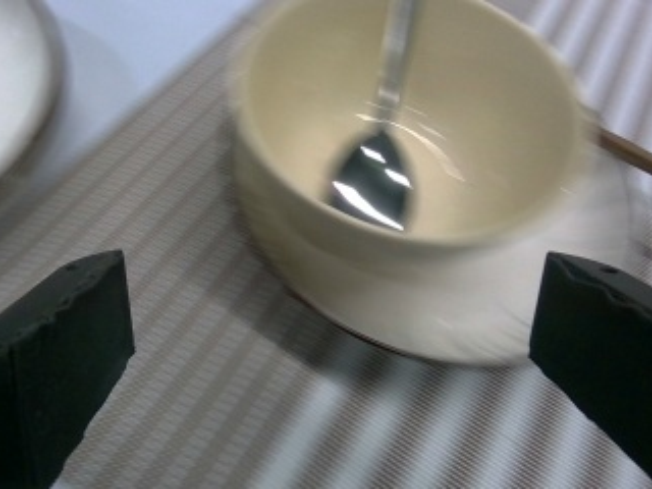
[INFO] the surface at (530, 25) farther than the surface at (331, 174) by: 3.8 inches
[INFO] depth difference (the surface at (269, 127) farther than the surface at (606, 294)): 3.8 inches
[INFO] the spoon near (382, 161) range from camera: 7.0 inches
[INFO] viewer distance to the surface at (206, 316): 7.1 inches
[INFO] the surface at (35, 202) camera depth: 7.4 inches
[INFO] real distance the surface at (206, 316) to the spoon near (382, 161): 3.7 inches
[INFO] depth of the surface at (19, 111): 7.4 inches
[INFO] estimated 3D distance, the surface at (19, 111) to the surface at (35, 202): 1.7 inches
